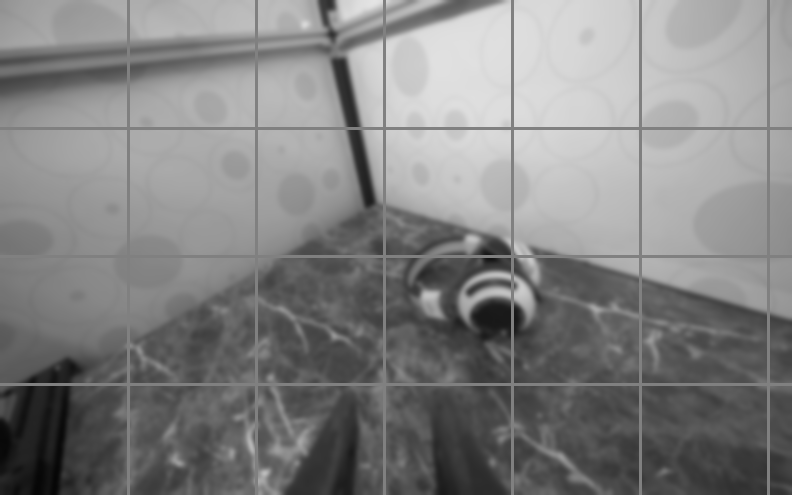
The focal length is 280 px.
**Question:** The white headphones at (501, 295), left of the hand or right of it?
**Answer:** Right.

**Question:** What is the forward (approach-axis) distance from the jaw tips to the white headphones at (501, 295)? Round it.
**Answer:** 0.21 m.

